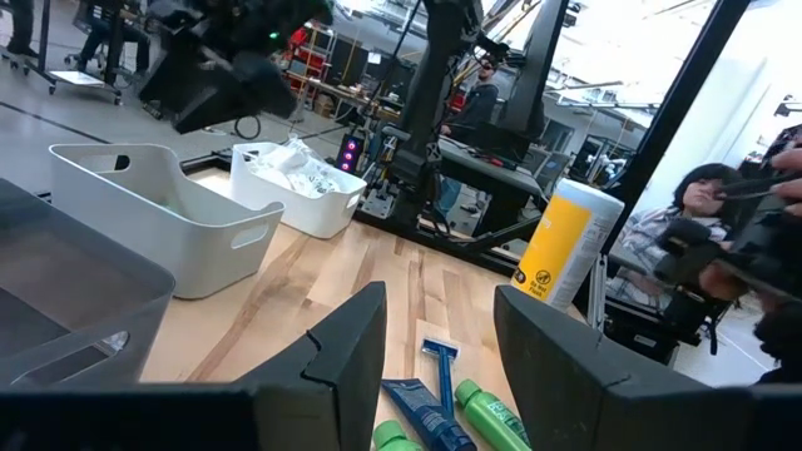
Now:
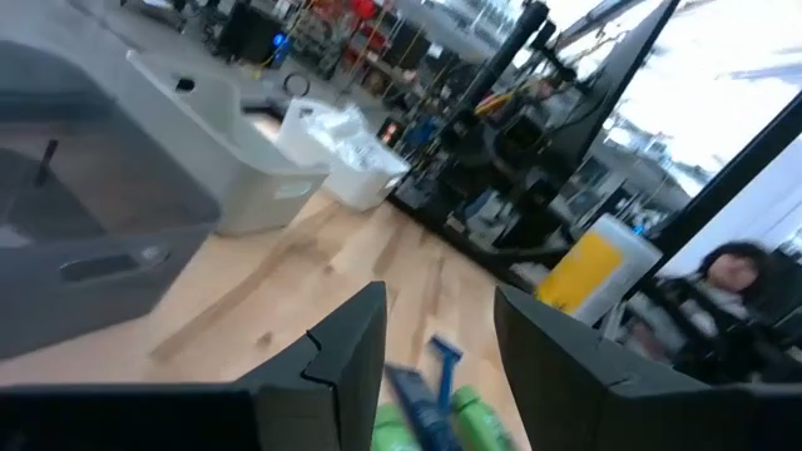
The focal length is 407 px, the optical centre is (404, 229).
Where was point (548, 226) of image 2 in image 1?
[518, 200]
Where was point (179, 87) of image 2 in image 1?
[118, 164]
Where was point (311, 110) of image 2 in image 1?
[257, 151]
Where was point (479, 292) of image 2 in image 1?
[465, 284]
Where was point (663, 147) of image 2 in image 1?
[615, 93]
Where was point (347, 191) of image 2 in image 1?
[310, 221]
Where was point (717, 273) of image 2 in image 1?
[690, 202]
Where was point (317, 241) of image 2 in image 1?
[290, 278]
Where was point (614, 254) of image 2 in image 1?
[582, 213]
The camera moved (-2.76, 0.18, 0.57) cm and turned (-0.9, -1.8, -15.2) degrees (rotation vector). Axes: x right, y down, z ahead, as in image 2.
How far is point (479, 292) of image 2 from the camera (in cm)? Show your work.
In image 1: (465, 284)
Lens distortion: small
Corrected for the turn = (465, 284) rotated by (0.9, 1.8, 15.2) degrees = (462, 294)
Parallax in x = 462 - 479 = -17 px
Pixels from centre = 462 - 404 = 58 px
Depth = (focal length * move right - pixels from centre * move ahead) / parallax = (407 * (-2.76) - 58 * 0.57) / (-17) = (-1123.32 - 33.06) / (-17) = -1156.38 / (-17) = 68.0 cm
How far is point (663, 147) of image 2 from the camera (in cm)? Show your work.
In image 1: (615, 93)
Lens distortion: small
Corrected for the turn = (615, 93) rotated by (0.9, 1.8, 15.2) degrees = (662, 147)
Parallax in x = 662 - 663 = -1 px, too small to triangulate
Depth ≈ 388.7 cm
